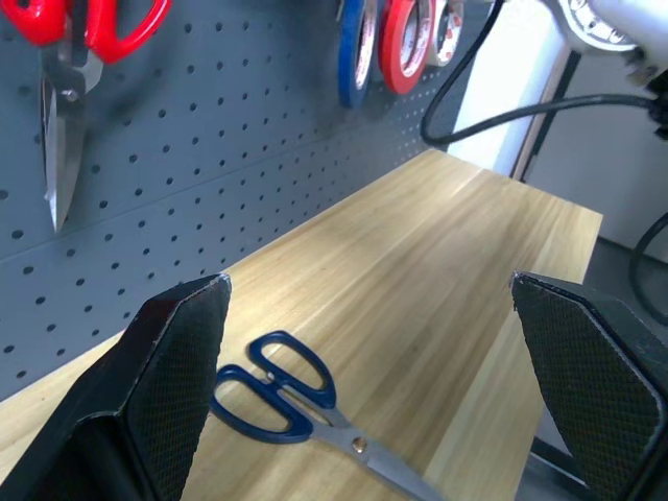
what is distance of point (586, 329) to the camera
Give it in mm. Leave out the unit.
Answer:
74
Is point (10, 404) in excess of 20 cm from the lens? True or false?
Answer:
true
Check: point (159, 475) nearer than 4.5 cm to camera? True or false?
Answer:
false
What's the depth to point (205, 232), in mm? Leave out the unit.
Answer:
346
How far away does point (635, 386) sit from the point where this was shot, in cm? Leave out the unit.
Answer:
6.2
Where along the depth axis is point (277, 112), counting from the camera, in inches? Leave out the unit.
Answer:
13.6
